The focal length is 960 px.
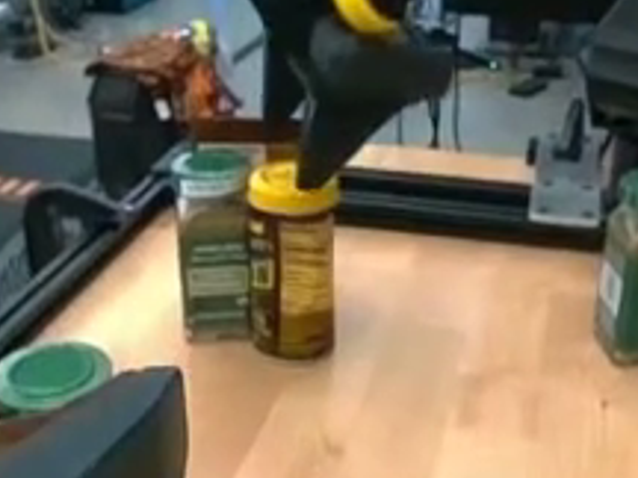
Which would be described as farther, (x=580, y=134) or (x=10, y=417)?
(x=580, y=134)

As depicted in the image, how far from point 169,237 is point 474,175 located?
10.61 inches

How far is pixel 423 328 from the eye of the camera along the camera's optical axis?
0.59 metres

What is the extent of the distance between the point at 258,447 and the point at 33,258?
0.29m

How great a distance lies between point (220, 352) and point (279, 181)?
0.11 metres

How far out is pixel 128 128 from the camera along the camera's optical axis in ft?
8.88

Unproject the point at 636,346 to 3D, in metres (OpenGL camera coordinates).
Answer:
(0.183, -0.062, -0.546)

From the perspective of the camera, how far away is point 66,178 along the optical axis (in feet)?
9.63

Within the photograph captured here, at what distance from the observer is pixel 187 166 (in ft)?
1.80

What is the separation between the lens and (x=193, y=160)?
55.5 cm

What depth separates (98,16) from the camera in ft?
15.51

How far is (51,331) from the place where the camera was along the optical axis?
58.4 cm

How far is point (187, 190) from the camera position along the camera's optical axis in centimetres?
53.9

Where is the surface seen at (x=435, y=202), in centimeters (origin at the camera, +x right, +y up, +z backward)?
(8.9, 2.8, -73.1)

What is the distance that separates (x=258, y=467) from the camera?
47.1cm

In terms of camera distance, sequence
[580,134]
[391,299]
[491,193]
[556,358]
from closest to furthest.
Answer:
[556,358] < [391,299] < [491,193] < [580,134]

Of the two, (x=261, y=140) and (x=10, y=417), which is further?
(x=261, y=140)

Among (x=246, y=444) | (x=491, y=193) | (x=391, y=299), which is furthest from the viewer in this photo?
(x=491, y=193)

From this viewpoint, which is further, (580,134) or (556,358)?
(580,134)

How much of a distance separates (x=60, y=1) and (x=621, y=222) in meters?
4.42

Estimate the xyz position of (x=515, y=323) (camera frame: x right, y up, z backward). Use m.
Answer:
(0.123, -0.053, -0.597)

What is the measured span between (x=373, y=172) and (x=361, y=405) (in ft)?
0.96

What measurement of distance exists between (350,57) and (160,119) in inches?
95.51
